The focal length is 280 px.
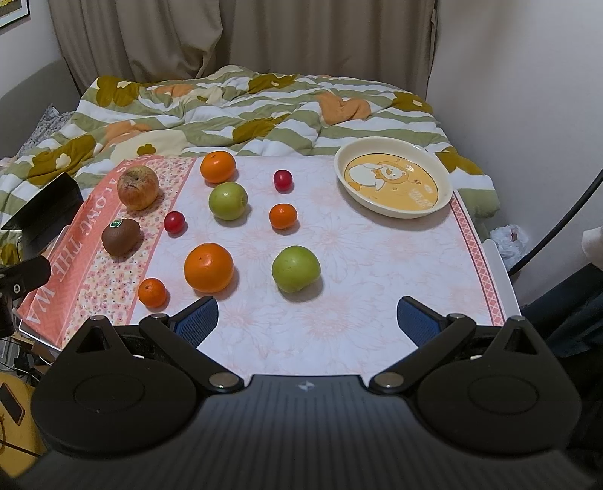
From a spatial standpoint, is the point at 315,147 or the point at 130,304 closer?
the point at 130,304

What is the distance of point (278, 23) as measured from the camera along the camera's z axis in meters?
1.154

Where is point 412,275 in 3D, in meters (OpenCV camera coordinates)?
(0.138, 0.054, 0.341)

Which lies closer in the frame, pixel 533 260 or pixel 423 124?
pixel 533 260

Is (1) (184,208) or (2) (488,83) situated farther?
(2) (488,83)

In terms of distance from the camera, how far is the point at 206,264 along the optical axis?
0.292 metres

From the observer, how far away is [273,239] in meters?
0.374

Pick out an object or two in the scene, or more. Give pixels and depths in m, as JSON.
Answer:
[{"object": "cream cartoon-printed shallow bowl", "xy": [394, 182], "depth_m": 0.450}, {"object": "brown kiwi", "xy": [120, 236], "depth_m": 0.329}]

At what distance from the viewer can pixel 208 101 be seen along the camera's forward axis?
1058 mm

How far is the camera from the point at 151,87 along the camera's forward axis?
1.034m

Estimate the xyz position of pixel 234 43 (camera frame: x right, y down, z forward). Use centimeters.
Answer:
(-37.3, -100.5, 120.3)

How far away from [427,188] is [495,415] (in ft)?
1.488

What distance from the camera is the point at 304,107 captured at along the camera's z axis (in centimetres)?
91.0

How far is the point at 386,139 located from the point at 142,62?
1.418m

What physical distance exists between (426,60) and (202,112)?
113.1 centimetres

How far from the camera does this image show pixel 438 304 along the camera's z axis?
313 millimetres

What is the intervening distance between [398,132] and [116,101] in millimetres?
1158

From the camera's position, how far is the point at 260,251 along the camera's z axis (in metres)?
0.361
